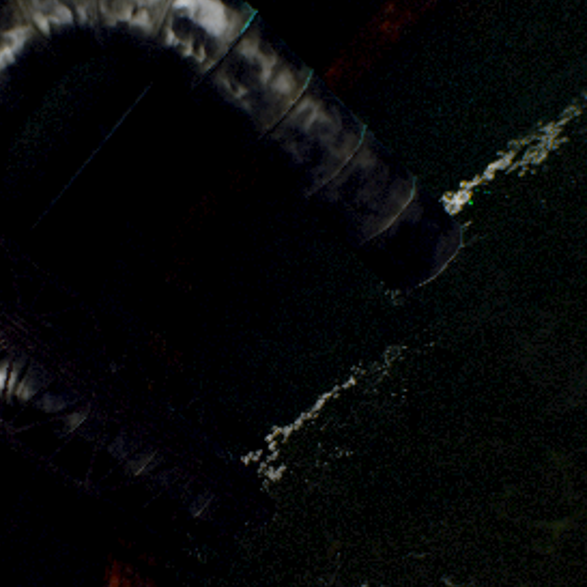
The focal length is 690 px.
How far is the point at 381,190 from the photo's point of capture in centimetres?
466

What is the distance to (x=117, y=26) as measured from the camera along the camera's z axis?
406cm

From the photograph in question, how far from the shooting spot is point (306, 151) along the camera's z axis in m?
4.45

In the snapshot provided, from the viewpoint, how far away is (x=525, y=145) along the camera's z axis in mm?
10343
